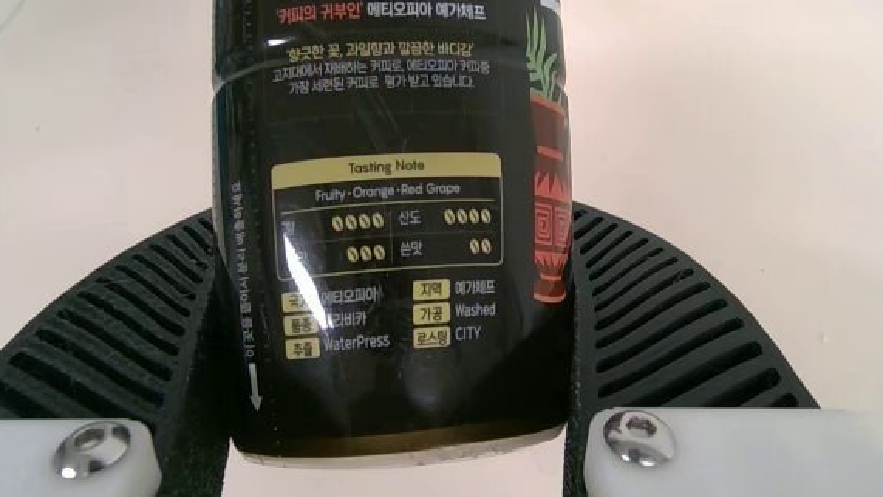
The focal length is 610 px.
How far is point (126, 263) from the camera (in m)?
0.096
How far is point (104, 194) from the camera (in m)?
0.294
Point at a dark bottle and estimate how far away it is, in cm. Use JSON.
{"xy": [393, 143], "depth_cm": 8.5}
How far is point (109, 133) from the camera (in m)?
0.315
